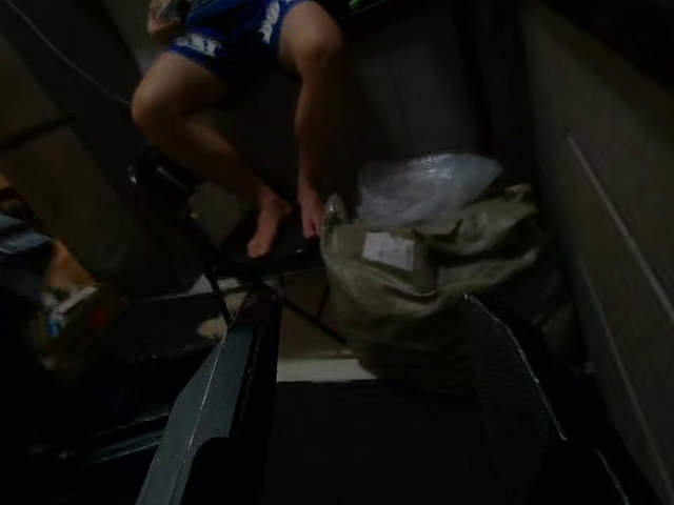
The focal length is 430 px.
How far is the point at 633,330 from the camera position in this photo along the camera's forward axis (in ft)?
1.683

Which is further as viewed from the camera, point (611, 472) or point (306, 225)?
point (306, 225)

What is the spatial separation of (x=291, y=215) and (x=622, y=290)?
870mm

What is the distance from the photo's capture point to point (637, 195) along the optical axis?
40.4 centimetres

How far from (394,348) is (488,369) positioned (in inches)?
33.66

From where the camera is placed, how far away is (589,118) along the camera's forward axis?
53.0 cm

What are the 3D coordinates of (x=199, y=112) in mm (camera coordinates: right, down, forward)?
(-358, -337, 1097)

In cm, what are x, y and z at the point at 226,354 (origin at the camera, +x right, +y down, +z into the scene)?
(-2.1, 2.1, 8.0)

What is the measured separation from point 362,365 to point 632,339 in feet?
2.288

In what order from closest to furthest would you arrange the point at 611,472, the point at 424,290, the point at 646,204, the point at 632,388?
the point at 611,472, the point at 646,204, the point at 632,388, the point at 424,290

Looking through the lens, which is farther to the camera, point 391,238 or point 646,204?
point 391,238

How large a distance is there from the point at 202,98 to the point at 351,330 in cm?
68.4

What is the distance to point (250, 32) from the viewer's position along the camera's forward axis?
3.558 feet

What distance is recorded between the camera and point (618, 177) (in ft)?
1.473

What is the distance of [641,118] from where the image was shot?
35.9 centimetres

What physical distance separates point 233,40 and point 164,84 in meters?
0.234

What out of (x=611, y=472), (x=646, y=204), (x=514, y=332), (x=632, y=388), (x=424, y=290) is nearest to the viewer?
(x=611, y=472)

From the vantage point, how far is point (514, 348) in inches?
3.30

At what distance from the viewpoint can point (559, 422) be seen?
6.7cm

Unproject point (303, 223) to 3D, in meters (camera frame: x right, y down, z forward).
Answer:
(-0.092, -0.052, 1.120)

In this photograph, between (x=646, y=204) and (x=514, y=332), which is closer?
(x=514, y=332)

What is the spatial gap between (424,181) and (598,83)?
1.827ft

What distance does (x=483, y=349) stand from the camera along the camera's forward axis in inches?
3.90
